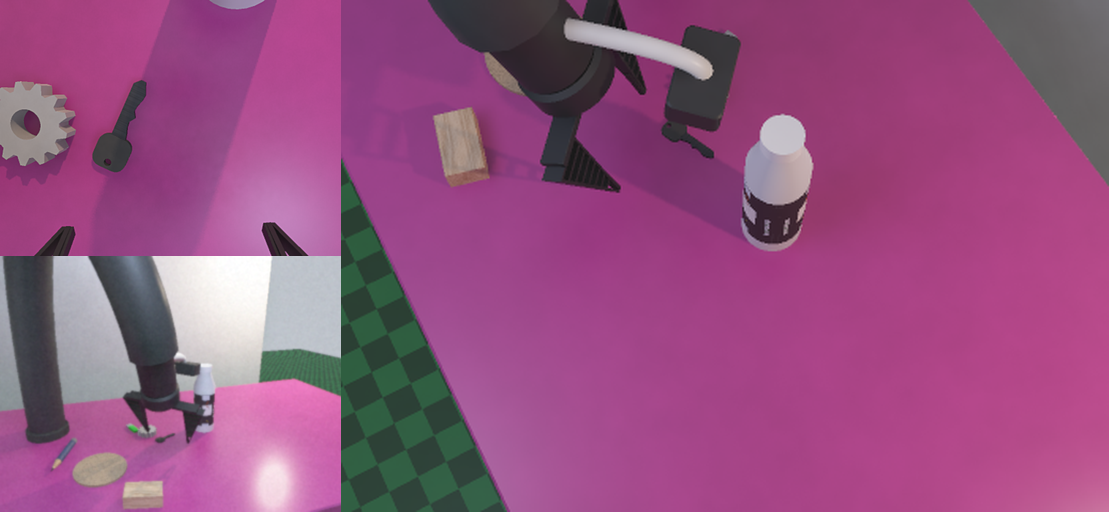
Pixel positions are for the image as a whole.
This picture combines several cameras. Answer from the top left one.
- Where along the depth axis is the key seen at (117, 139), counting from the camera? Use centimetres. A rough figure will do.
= 14
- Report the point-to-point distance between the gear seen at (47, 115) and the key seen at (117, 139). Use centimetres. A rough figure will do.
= 4
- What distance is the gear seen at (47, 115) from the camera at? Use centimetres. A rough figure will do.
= 13
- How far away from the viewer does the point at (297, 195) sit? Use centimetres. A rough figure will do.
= 15
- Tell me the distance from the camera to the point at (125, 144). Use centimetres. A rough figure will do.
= 14
